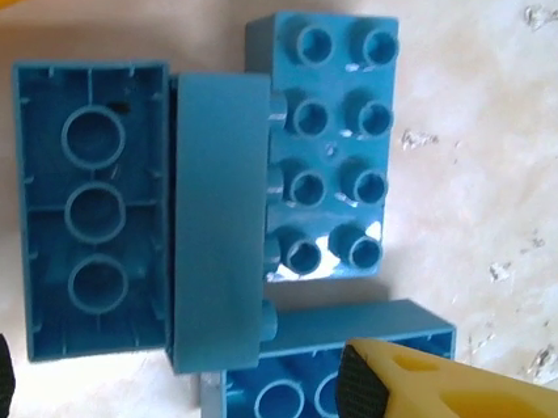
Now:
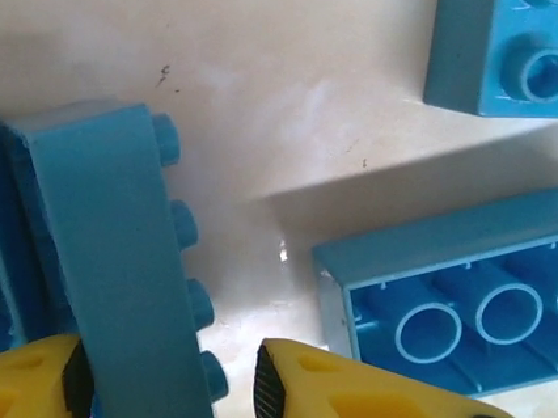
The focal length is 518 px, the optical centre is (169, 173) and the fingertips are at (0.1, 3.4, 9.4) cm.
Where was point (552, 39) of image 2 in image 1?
[307, 229]
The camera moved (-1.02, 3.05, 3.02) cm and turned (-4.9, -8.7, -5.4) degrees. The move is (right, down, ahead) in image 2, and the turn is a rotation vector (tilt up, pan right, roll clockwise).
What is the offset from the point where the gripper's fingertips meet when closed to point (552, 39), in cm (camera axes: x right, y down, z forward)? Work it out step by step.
In image 1: (307, 229)
Lens distortion: small
With the camera's turn undone = (307, 229) rotated by (4.9, 8.7, 5.4) degrees = (390, 203)
Parallax in y = 203 - 39 = 164 px
Pixels from centre = 203 - 173 = 30 px
Depth = (focal length × move down - pixels from centre × move ahead) / parallax = (518 × 3.05 - 30 × 3.02) / 164 = (1579.9 - 90.6) / 164 = 1489.3 / 164 = 9.1 cm
Right of the camera = (x - centre x) × depth / focal length = (552 - 169) × 9.1 / 518 = 6.7 cm
Down from the camera = (y - centre y) × depth / focal length = (39 - 173) × 9.1 / 518 = -2.4 cm
From the fingertips = (right, down, depth) - fingertips = (6.7, -2.4, 9.1) - (0.1, 3.4, 9.4) = (6.6, -5.8, -0.3) cm
Between the fingers? no
